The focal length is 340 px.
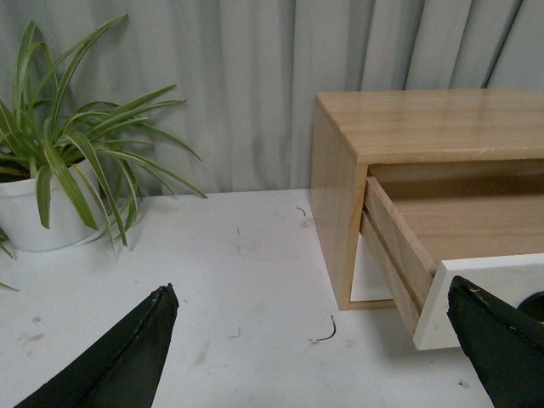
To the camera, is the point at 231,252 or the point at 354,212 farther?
the point at 231,252

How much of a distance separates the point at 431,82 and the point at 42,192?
1.922 feet

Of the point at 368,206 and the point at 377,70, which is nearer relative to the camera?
the point at 368,206

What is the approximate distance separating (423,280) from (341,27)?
433 millimetres

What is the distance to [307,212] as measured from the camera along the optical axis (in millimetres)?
612

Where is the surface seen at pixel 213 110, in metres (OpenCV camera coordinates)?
(-0.101, -0.170, 0.588)

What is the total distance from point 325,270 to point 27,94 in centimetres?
51.7

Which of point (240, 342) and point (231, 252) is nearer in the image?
point (240, 342)

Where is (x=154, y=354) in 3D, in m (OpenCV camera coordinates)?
(-0.030, 0.037, 0.085)

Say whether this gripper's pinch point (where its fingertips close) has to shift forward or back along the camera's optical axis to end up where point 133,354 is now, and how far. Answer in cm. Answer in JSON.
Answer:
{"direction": "back", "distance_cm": 2.7}

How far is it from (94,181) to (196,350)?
30.3 cm

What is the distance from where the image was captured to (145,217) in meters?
0.601

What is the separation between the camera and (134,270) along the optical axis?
482 millimetres

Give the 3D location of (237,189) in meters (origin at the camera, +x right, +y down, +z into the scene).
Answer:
(-0.068, -0.039, 0.672)

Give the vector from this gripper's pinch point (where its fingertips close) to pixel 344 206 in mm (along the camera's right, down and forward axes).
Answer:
(68, -24, 258)

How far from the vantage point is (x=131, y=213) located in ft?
1.890

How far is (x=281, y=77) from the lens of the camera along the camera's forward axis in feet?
1.851

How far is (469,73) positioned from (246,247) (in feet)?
1.530

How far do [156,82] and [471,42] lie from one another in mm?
507

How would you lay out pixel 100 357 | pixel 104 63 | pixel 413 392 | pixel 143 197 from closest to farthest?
pixel 100 357 < pixel 413 392 < pixel 104 63 < pixel 143 197

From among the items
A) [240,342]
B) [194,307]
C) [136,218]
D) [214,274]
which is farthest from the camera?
[136,218]

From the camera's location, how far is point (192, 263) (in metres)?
0.494

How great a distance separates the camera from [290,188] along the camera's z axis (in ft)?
2.236

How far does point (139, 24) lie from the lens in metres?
0.504

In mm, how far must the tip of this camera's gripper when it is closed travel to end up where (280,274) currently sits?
379

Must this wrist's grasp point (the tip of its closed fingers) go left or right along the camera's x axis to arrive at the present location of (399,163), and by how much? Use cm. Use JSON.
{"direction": "right", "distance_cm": 10.8}

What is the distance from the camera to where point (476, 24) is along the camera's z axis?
51.7 centimetres
